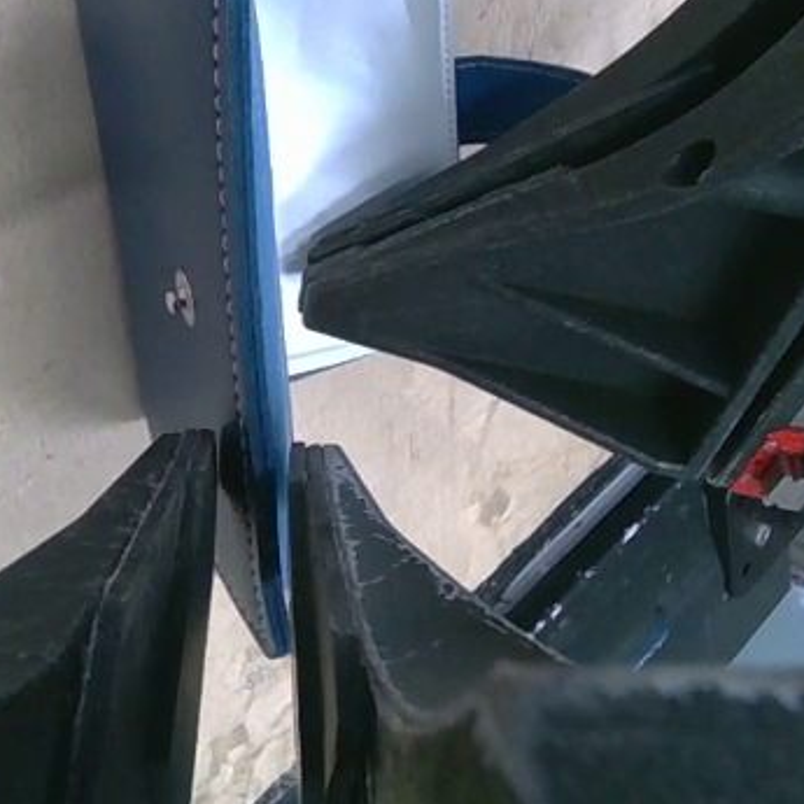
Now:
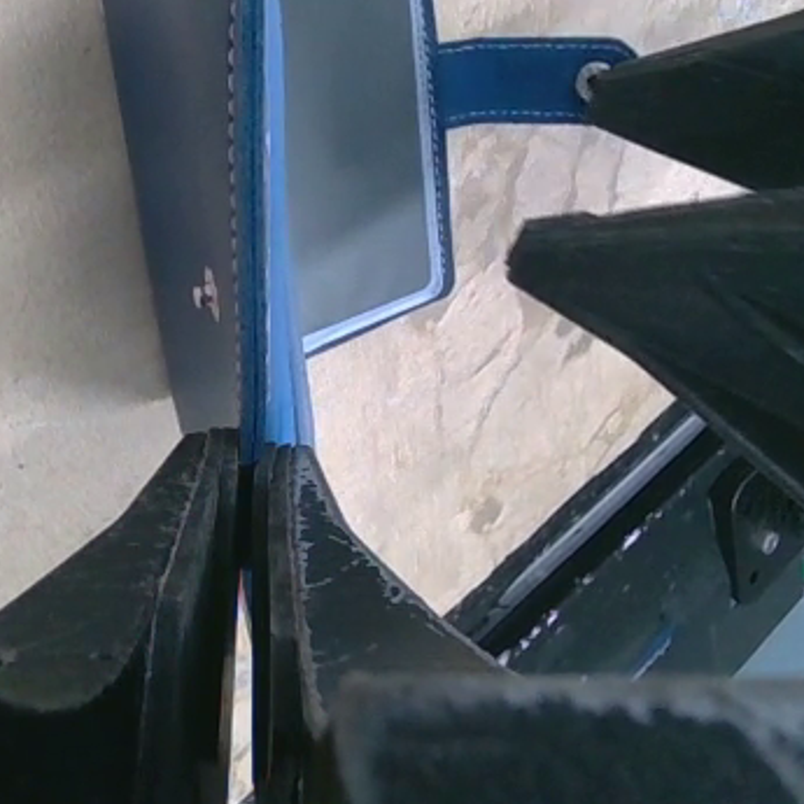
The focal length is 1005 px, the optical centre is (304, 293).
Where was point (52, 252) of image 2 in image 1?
[84, 238]
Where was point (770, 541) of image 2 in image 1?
[762, 534]
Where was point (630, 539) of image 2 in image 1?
[629, 532]
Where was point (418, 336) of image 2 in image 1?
hidden
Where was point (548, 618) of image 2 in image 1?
[552, 612]
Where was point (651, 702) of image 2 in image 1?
on the gripper
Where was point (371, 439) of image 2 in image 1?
[387, 430]
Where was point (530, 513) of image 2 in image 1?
[536, 506]
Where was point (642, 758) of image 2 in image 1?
on the gripper
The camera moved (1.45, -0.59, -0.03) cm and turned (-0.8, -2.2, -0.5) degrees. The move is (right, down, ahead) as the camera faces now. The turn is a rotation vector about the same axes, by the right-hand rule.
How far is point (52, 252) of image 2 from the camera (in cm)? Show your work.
In image 1: (84, 238)
Lens distortion: small
Corrected for the turn = (84, 238) rotated by (0.8, 2.2, 0.5) degrees = (124, 223)
Parallax in x = 124 - 52 = 72 px
Pixels from centre = 124 - 304 = -180 px
Depth = (focal length * move right - pixels from centre * move ahead) / parallax = (1005 * 1.45 - (-180) * (-0.03)) / 72 = (1457.25 - 5.4) / 72 = 1451.85 / 72 = 20.2 cm
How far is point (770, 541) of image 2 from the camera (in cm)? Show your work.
In image 1: (762, 534)
Lens distortion: small
Corrected for the turn = (762, 534) rotated by (0.8, 2.2, 0.5) degrees = (806, 528)
Parallax in x = 806 - 770 = 36 px
Pixels from centre = 806 - 304 = 502 px
Depth = (focal length * move right - pixels from centre * move ahead) / parallax = (1005 * 1.45 - 502 * (-0.03)) / 36 = (1457.25 - (-15.06)) / 36 = 1472.31 / 36 = 40.9 cm
